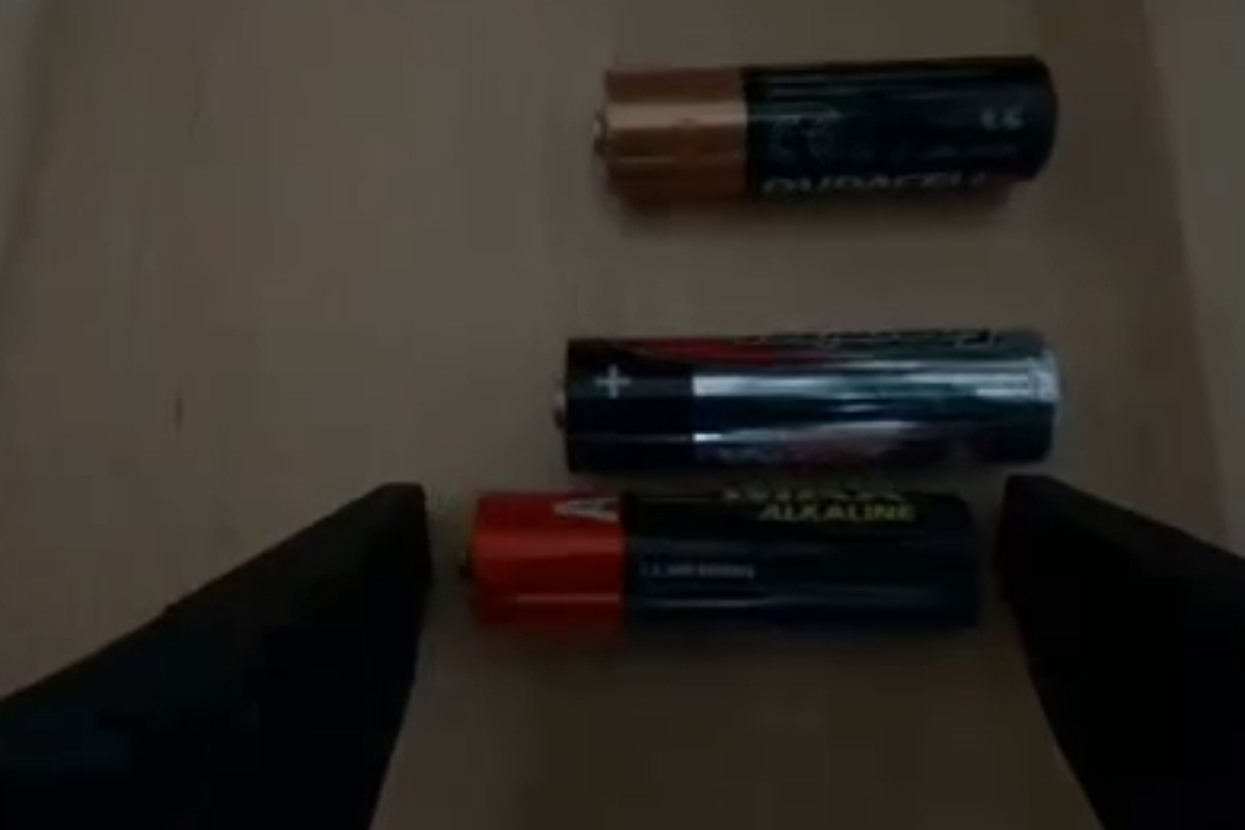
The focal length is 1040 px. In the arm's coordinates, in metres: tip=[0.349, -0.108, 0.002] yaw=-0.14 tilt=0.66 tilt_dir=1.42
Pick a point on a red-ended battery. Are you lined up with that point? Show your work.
Red-ended battery: pixel (723, 557)
Where the gripper would land if it went straight down: (721, 524)
Error right in the image ~ 0.000 m
Error up in the image ~ -0.005 m
Image right, in the arm's axes = (cos(yaw), sin(yaw)) = (cos(-0.14), sin(-0.14)) = (0.990, -0.140)
Image up, in the arm's axes = (-sin(yaw), cos(yaw)) = (0.140, 0.990)
Move = error right * image right + error up * image up = 0.000 * (0.990, -0.140) + (-0.005) * (0.140, 0.990) = (-0.001, -0.005) m
New position = tip + move = (0.349, -0.108) + (-0.001, -0.005) = (0.348, -0.113) m
Length of the move = sqrt((-0.001)**2 + (-0.005)**2) = 0.005 m
Lined up (within 0.02 m)? 0.005 < 0.02, so yes
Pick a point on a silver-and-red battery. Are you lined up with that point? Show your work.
Silver-and-red battery: pixel (812, 400)
Where the gripper would land if it went straight down: (721, 524)
Error right in the image ~ 0.008 m
Error up in the image ~ 0.010 m
Image right, in the arm's axes = (cos(yaw), sin(yaw)) = (cos(-0.14), sin(-0.14)) = (0.990, -0.140)
Image up, in the arm's axes = (-sin(yaw), cos(yaw)) = (0.140, 0.990)
Move = error right * image right + error up * image up = 0.008 * (0.990, -0.140) + 0.010 * (0.140, 0.990) = (0.009, 0.009) m
New position = tip + move = (0.349, -0.108) + (0.009, 0.009) = (0.358, -0.099) m
Length of the move = sqrt(0.009**2 + 0.009**2) = 0.013 m
Lined up (within 0.02 m)? 0.013 < 0.02, so yes
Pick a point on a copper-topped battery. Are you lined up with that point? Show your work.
Copper-topped battery: pixel (828, 132)
Where the gripper would land if it went straight down: (721, 524)
Error right in the image ~ 0.012 m
Error up in the image ~ 0.038 m
Image right, in the arm's axes = (cos(yaw), sin(yaw)) = (cos(-0.14), sin(-0.14)) = (0.990, -0.140)
Image up, in the arm's axes = (-sin(yaw), cos(yaw)) = (0.140, 0.990)
Move = error right * image right + error up * image up = 0.012 * (0.990, -0.140) + 0.038 * (0.140, 0.990) = (0.017, 0.036) m
New position = tip + move = (0.349, -0.108) + (0.017, 0.036) = (0.366, -0.072) m
Length of the move = sqrt(0.017**2 + 0.036**2) = 0.040 m
Lined up (within 0.02 m)? 0.040 >= 0.02, so no
